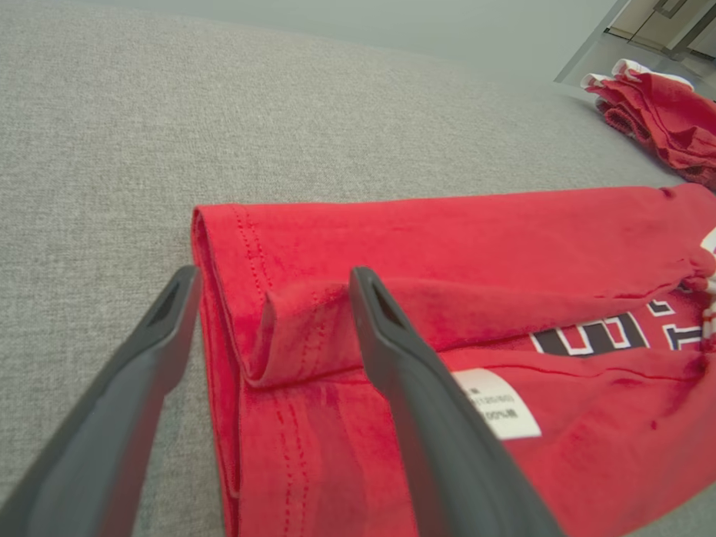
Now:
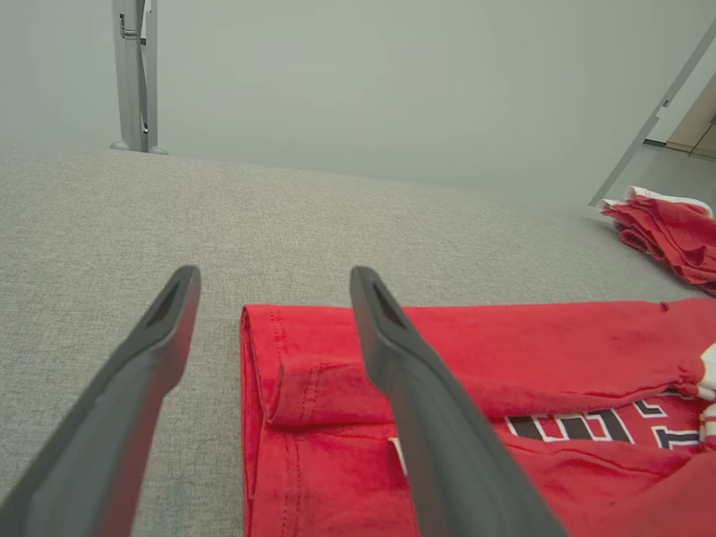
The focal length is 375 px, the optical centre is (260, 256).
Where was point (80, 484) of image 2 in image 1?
on the gripper
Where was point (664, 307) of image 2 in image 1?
[666, 193]
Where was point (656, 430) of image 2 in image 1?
[666, 329]
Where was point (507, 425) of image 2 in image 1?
[532, 342]
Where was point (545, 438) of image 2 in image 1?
[570, 351]
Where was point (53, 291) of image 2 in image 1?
out of view
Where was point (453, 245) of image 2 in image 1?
[447, 121]
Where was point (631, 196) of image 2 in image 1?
[620, 71]
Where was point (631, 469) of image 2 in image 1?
[653, 377]
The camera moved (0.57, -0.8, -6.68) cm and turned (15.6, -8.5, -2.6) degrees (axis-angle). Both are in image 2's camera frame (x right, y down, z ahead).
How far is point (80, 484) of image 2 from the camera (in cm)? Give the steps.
Same point in image 1: it moves with the camera, so can't triangulate
Depth by eye ≈ 5.4 cm
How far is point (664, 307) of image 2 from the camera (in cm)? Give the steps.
Same point in image 1: (666, 193)
Lens distortion: too large to triangulate
Depth by eye ≈ 26.2 cm
